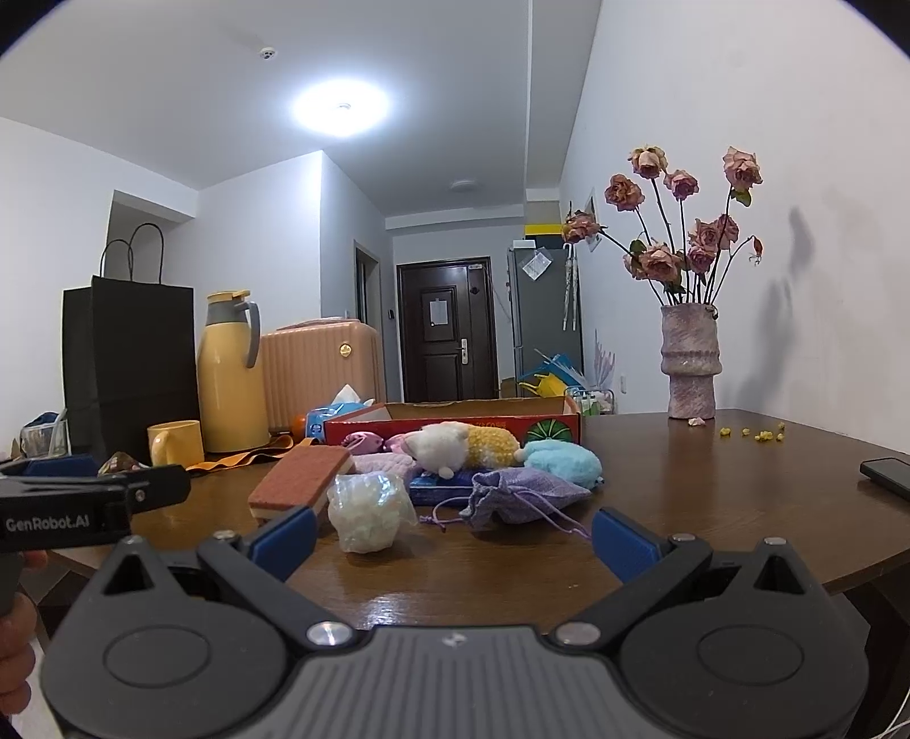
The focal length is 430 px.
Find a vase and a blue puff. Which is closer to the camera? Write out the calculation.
Vase: at (691, 364), depth ≈ 74.4 cm
Blue puff: at (561, 461), depth ≈ 40.8 cm
Depths: 40.8 < 74.4
Closer to the camera: blue puff
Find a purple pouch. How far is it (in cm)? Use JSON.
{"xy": [524, 495], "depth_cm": 31.2}
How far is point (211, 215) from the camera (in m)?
2.99
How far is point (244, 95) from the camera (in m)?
1.86
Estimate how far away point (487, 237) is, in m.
4.83
